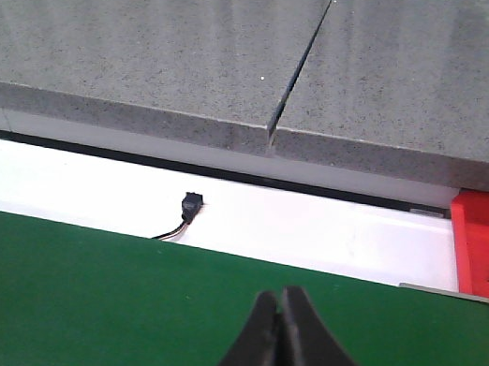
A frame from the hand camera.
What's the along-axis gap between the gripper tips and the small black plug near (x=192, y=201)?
402 millimetres
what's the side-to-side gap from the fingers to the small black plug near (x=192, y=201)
103 millimetres to the left
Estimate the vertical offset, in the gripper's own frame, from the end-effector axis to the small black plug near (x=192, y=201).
119 millimetres down
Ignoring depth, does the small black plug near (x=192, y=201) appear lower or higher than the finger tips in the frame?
higher
